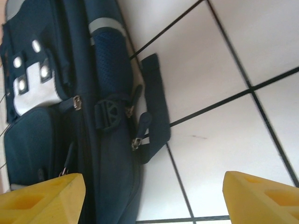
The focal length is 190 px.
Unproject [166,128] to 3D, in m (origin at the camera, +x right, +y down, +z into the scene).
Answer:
(0.019, 0.016, 0.204)

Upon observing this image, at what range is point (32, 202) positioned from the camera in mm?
72

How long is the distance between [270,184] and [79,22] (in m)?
0.226

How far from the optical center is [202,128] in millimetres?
181

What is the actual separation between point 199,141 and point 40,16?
25.2cm

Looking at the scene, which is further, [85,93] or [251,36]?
[85,93]

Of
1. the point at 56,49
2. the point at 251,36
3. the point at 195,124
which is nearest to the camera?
the point at 251,36

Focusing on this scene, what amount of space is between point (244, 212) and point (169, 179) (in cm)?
13.9

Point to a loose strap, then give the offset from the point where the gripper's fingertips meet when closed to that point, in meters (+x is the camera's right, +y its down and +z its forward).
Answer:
[156, 105], offset (0.006, -0.044, 0.120)

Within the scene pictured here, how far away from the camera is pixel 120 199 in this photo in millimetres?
198

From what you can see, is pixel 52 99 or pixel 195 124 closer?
pixel 195 124

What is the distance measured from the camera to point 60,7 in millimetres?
222

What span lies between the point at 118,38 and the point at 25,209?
6.92 inches

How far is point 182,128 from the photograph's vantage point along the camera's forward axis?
0.195 meters

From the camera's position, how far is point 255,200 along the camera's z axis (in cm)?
6.5

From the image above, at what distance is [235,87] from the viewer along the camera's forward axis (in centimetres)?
16.2

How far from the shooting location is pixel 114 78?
0.632 ft

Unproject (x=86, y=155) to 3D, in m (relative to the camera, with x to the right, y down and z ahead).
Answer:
(-0.067, 0.044, 0.196)
